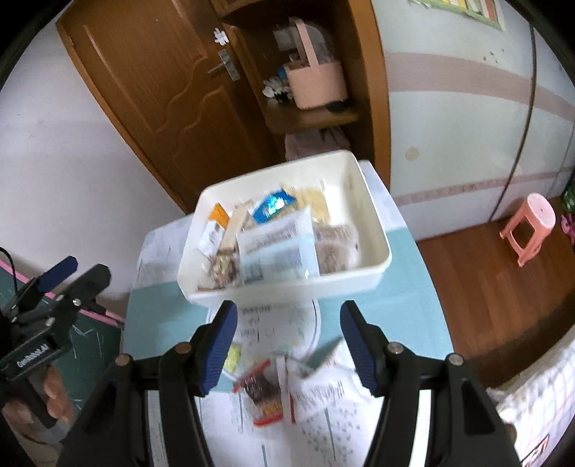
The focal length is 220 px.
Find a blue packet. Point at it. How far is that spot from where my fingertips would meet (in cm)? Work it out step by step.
Where the fingertips would meet: at (290, 307), depth ~ 12.9 cm
Blue packet: at (275, 205), depth ~ 36.7 cm
Forward = object depth - fingertip depth = 36.7 - 12.9 = 23.8 cm
Right of the fingertips ~ -2.3 cm
Down from the fingertips ~ -10.8 cm
Distance = sqrt(forward**2 + right**2 + down**2) = sqrt(23.8**2 + (-2.3)**2 + (-10.8)**2) = 26.2 cm
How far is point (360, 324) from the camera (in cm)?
8.9
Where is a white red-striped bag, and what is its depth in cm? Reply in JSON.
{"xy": [323, 392], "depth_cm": 20.8}
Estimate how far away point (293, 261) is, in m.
0.297
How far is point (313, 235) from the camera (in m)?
0.310
